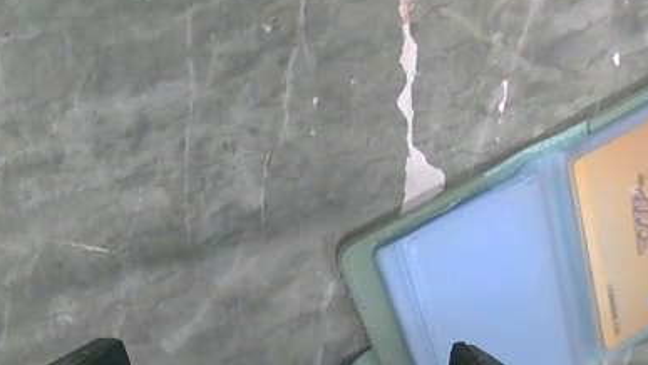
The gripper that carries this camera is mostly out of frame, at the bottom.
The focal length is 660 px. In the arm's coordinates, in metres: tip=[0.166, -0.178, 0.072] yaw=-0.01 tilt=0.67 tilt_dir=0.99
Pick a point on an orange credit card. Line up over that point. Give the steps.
Orange credit card: pixel (638, 186)
Going straight down, the gripper lands at: (237, 276)
Gap right in the image ≈ 0.150 m
Gap up in the image ≈ 0.019 m
Image right, in the arm's axes = (cos(yaw), sin(yaw)) = (cos(-0.01), sin(-0.01)) = (1.000, -0.010)
Image up, in the arm's axes = (-sin(yaw), cos(yaw)) = (0.010, 1.000)
Move = gap right × image right + gap up × image up = 0.150 × (1.000, -0.010) + 0.019 × (0.010, 1.000) = (0.150, 0.017) m
Goal = tip + move = (0.166, -0.178) + (0.150, 0.017) = (0.316, -0.161) m
Length of the move = √(0.150² + 0.017²) = 0.151 m
Already lined up (within 0.02 m)? 0.151 ≥ 0.02, so no
